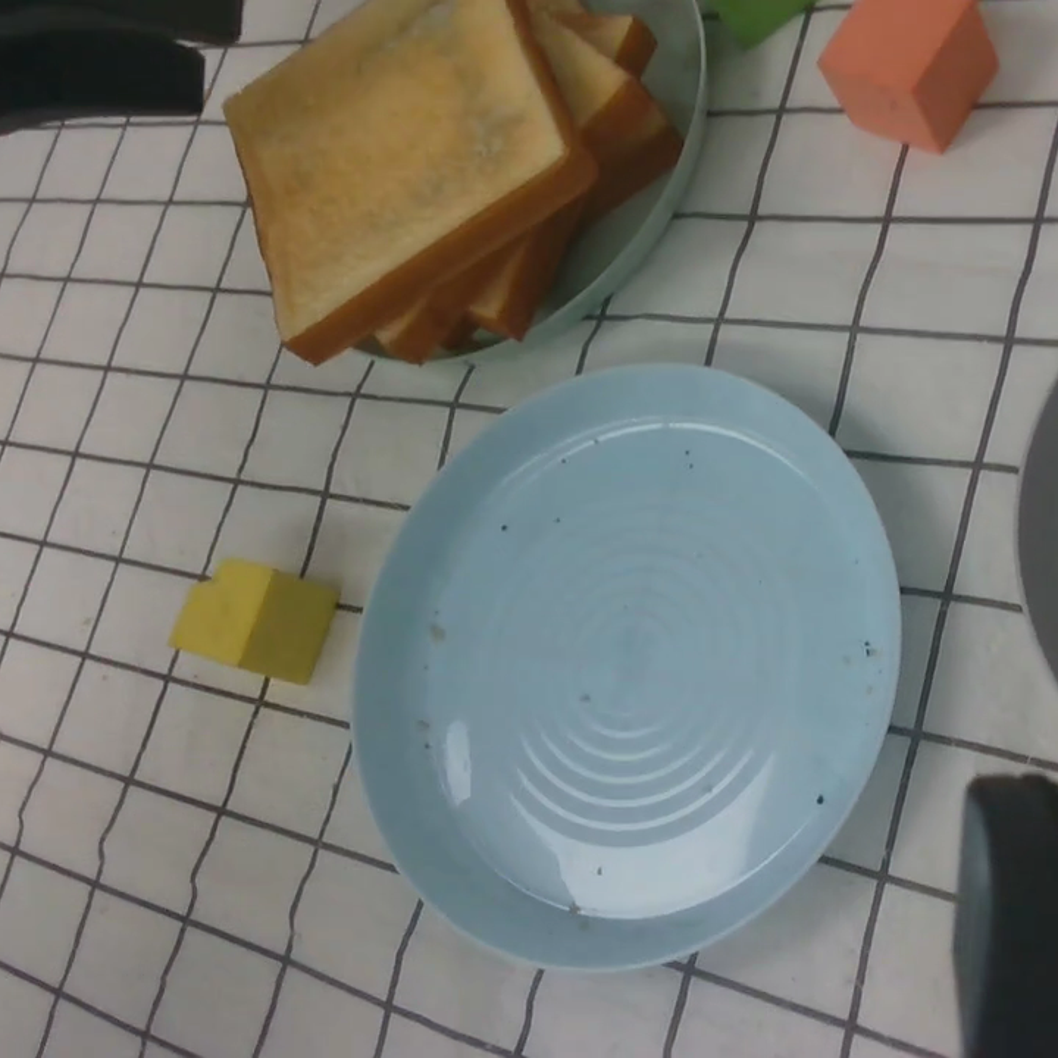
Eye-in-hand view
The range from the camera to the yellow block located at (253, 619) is 46 cm.
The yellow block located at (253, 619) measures 5 cm across.
